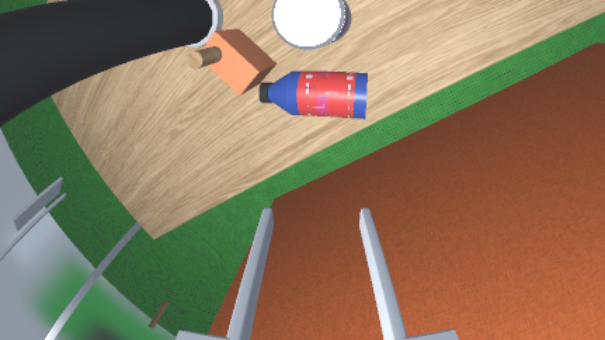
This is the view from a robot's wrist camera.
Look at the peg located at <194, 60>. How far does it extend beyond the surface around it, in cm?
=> 5
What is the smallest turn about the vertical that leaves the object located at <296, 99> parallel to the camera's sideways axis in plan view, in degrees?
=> 2
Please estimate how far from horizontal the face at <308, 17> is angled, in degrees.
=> 0
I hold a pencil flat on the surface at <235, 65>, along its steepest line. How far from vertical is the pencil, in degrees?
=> 90
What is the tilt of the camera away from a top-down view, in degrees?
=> 34
